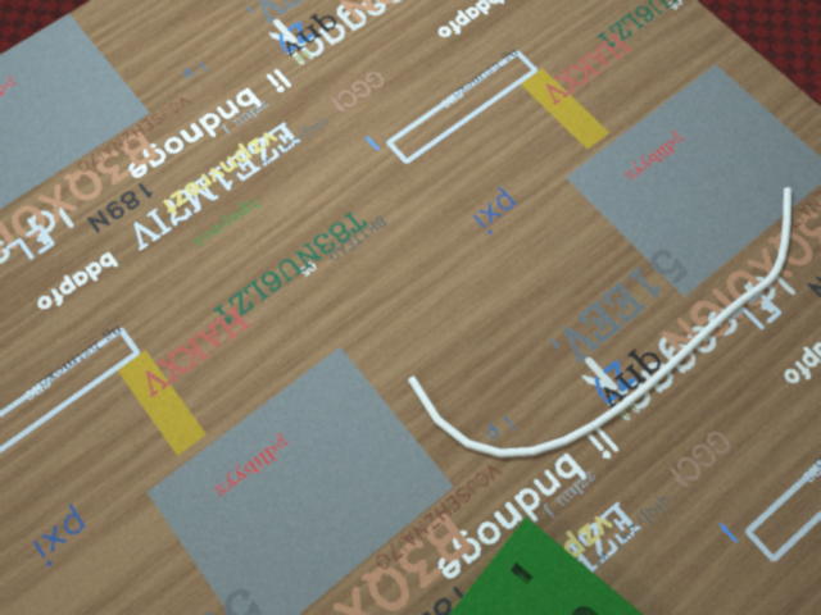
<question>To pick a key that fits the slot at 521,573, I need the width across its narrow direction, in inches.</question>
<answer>0.2</answer>
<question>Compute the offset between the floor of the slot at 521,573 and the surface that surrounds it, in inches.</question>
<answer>0.3</answer>
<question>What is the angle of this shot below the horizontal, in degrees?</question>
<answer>69</answer>
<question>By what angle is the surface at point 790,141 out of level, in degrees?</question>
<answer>0</answer>
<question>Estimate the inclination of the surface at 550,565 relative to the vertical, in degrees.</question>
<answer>90</answer>
